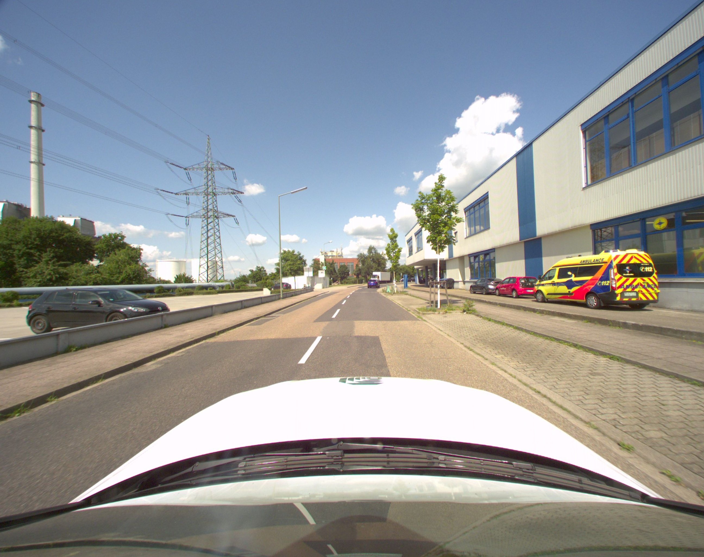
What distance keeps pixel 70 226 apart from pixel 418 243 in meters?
71.2

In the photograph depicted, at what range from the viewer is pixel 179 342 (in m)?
6.70

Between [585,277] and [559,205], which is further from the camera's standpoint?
[559,205]

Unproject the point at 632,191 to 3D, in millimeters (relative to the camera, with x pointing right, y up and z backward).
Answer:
(12066, 3707, -11539)

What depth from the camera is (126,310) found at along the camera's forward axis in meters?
8.84

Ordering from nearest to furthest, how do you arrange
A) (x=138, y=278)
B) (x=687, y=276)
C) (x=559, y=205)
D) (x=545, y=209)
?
(x=687, y=276) → (x=559, y=205) → (x=545, y=209) → (x=138, y=278)

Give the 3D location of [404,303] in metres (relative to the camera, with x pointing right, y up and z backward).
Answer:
(2.92, -1.63, -16.30)

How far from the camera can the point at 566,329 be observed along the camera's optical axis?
6.59 m

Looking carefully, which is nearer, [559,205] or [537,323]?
[537,323]

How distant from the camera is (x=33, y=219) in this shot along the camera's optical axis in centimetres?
5495

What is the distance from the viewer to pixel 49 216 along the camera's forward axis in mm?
56927

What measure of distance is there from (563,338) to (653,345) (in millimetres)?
1318

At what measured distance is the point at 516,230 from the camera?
20400mm

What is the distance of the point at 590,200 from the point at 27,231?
83035 mm

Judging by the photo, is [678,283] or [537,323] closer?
[537,323]

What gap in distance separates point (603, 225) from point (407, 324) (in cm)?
1255

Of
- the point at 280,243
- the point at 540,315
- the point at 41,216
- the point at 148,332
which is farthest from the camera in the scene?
the point at 41,216

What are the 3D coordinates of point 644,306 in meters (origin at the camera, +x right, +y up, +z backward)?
(11.72, -1.18, -10.73)

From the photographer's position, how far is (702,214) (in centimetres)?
1408

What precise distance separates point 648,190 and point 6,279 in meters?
105

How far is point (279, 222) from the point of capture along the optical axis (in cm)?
2153

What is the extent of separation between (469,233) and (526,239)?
486 inches

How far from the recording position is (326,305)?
15748 millimetres
